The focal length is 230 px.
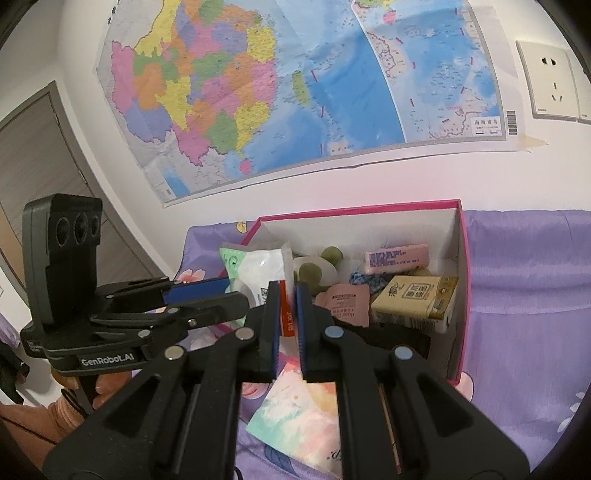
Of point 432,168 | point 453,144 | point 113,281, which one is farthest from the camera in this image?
point 113,281

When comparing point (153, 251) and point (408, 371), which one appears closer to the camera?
point (408, 371)

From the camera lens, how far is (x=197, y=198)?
0.581m

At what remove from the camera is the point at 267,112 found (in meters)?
0.298

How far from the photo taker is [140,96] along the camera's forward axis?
41.4 centimetres

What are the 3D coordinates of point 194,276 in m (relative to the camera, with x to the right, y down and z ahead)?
(-0.232, 0.112, 0.532)

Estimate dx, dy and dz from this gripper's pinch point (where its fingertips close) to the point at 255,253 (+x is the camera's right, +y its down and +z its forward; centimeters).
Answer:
(-2.2, -2.2, 1.6)

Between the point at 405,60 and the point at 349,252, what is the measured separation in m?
0.263

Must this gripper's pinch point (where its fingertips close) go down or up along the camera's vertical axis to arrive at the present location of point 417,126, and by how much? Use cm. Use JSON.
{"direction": "up", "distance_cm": 15.6}

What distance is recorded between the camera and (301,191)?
0.375 m

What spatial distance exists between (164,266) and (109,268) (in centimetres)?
41.5

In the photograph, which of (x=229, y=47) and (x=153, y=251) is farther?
(x=153, y=251)

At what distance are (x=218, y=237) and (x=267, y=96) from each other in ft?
1.234

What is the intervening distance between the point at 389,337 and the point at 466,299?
6.6 cm

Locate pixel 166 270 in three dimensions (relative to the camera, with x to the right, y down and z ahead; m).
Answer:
(-0.856, 0.276, 1.441)

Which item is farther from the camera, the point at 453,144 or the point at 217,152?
the point at 217,152

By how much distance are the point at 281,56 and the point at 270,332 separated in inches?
11.85

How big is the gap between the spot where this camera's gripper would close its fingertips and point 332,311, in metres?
0.124

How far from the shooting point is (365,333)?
0.155 meters

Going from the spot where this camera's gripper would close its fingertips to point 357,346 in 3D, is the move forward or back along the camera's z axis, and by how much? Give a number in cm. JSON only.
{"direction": "back", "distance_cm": 5.9}

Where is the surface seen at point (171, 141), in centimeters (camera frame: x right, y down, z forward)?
(-27.7, -21.7, 46.8)

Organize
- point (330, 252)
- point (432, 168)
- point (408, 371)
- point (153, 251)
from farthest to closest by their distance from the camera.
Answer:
point (153, 251) > point (330, 252) > point (432, 168) > point (408, 371)

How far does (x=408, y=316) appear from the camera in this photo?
0.521 feet

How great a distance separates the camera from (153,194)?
74.3 cm

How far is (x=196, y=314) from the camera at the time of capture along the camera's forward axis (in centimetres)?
12.2

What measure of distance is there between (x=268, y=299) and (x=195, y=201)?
555 mm

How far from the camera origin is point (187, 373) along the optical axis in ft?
0.200
